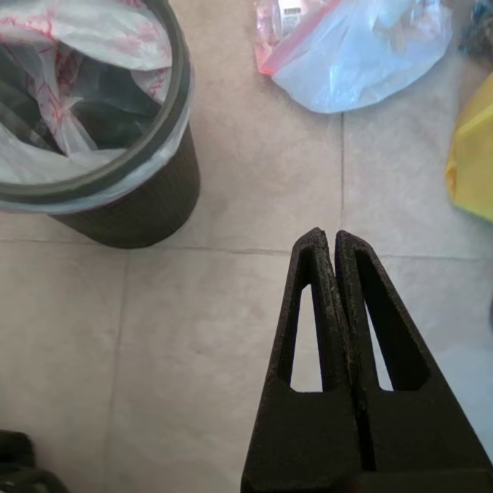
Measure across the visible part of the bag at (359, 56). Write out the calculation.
Real size ≈ 27.0 cm
Endpoints: (257, 56), (442, 56)
Size in the image = 442 - 257 = 185 px
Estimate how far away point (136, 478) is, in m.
0.594
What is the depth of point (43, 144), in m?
0.538
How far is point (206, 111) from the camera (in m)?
0.709
